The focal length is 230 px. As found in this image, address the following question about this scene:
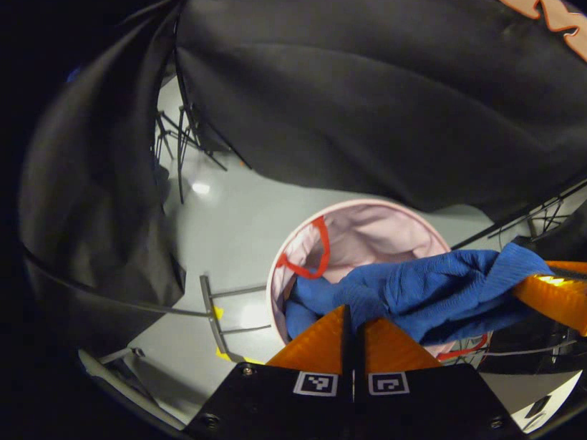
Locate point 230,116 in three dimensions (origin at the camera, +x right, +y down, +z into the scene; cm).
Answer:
(-21.4, -35.5, 63.0)

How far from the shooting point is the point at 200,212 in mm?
919

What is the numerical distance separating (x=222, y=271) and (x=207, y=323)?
8.87 inches

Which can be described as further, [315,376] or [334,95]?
[334,95]

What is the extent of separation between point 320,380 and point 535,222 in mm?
1555

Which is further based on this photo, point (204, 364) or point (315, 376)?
point (204, 364)

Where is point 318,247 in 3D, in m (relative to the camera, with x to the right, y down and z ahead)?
(0.048, 0.061, 0.438)

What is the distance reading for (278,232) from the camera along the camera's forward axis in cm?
87.2

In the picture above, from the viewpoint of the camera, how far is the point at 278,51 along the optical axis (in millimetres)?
378

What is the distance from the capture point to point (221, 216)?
0.909 m

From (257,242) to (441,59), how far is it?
0.844 metres

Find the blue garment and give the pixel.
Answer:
(420, 292)

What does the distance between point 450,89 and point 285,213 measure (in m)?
0.739

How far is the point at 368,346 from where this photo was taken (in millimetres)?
89

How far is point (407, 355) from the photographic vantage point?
0.248 feet

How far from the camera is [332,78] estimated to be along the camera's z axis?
420 mm

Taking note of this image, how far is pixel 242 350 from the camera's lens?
0.651 meters

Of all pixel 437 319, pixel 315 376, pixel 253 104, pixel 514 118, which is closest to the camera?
pixel 315 376
